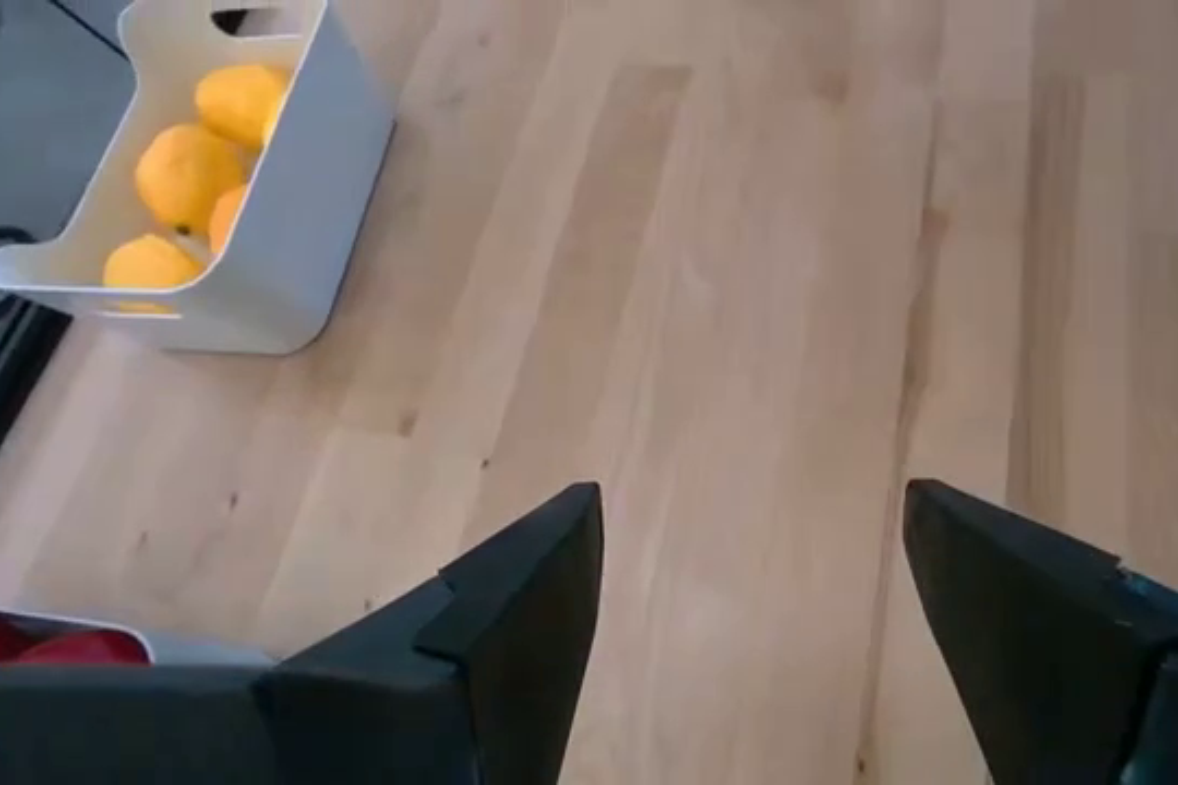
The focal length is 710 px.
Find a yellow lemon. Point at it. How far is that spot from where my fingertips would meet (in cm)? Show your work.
Where the fingertips would meet: pixel (749, 523), depth: about 11.0 cm
Yellow lemon: pixel (190, 166), depth: about 39.8 cm
Forward = object depth - fingertip depth = 39.8 - 11.0 = 28.8 cm
Right of the fingertips: about -29.1 cm
Down from the fingertips: about -15.2 cm
Straight-line distance = sqrt(forward^2 + right^2 + down^2) = sqrt(28.8^2 + (-29.1)^2 + (-15.2)^2) = 43.7 cm
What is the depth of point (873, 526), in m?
0.301
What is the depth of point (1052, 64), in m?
0.374
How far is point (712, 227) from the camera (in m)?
0.372
